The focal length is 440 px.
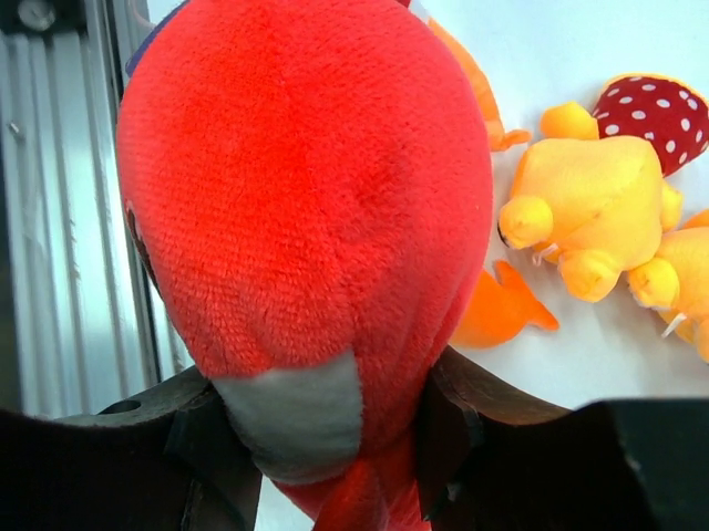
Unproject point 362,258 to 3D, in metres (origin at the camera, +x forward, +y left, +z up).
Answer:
(0.068, -0.001, 0.002)

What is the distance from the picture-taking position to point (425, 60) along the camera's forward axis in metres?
0.073

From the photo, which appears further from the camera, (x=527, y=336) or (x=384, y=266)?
(x=527, y=336)

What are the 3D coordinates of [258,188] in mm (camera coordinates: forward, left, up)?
(66, 15, 12)

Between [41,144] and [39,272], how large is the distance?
0.112 m

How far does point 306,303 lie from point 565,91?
1.331ft

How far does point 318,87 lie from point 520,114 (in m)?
0.363

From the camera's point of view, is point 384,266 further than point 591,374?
No

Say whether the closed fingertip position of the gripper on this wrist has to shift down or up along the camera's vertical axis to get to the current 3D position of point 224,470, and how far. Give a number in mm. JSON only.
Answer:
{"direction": "down", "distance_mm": 20}

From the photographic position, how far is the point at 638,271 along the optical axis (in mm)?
302

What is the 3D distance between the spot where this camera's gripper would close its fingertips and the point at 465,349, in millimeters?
212

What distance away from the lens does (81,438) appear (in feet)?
0.142

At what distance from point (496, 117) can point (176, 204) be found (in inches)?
12.59

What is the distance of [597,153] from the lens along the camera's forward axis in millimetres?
291

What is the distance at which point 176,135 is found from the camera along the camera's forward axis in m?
0.066

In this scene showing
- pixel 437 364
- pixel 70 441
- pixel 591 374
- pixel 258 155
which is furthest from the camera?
pixel 591 374

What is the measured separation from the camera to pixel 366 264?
69 millimetres

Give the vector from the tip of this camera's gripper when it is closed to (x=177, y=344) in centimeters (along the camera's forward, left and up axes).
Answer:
(19.1, 13.4, -4.0)

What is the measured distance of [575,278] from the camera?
0.946ft

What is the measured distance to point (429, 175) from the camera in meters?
0.072

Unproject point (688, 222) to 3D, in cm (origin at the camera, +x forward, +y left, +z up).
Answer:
(34.8, -26.7, 3.7)

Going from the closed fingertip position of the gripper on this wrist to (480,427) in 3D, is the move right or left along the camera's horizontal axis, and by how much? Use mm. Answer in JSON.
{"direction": "right", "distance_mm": 21}

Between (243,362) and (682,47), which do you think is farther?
(682,47)

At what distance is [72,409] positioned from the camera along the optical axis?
12.86 inches

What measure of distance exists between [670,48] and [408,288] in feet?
1.550

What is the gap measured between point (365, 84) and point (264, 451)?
0.073 m

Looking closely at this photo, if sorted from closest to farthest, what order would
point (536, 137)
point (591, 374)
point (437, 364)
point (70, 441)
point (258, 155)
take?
point (70, 441)
point (258, 155)
point (437, 364)
point (591, 374)
point (536, 137)
